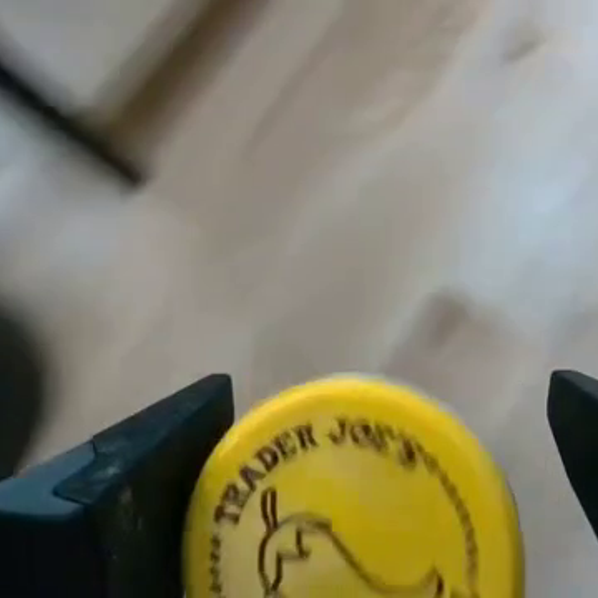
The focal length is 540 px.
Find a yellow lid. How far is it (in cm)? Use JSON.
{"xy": [352, 505], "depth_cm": 7.2}
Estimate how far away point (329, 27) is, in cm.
21.3
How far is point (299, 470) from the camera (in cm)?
7.4
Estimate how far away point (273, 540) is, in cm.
7.3
